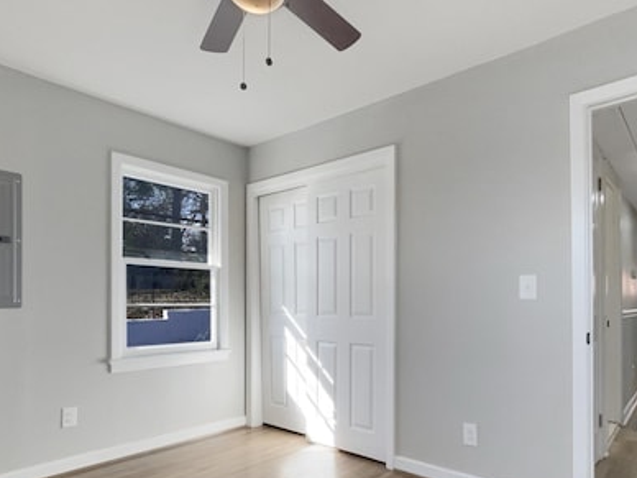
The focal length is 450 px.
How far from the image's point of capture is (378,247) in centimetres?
314

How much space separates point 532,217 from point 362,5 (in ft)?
4.56

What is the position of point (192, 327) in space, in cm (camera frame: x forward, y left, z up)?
(377, 106, -77)

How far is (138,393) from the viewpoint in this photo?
3259 mm

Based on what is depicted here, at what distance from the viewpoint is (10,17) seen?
7.97 feet

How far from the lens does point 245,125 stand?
3757 millimetres

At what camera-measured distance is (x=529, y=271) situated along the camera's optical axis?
240cm

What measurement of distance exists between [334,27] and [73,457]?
3.02 m

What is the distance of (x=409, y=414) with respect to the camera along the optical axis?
2799mm

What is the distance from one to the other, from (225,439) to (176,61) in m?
2.78

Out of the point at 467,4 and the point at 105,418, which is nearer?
the point at 467,4

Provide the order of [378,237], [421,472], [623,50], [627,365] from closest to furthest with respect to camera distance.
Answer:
1. [623,50]
2. [421,472]
3. [378,237]
4. [627,365]

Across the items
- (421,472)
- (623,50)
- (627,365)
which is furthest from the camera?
(627,365)

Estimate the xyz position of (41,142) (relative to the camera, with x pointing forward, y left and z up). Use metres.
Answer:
(3.03, 1.77, 0.60)

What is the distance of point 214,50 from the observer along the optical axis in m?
2.14

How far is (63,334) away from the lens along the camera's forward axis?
2.96 m

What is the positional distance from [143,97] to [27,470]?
2.55m

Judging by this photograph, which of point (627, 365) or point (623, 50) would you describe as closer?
point (623, 50)

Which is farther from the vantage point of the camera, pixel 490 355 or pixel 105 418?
pixel 105 418

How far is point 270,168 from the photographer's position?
4.05 meters

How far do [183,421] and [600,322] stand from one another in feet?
10.6

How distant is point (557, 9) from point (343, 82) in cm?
126

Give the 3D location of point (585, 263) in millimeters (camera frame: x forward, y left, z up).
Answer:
(2221, -1365, -134)
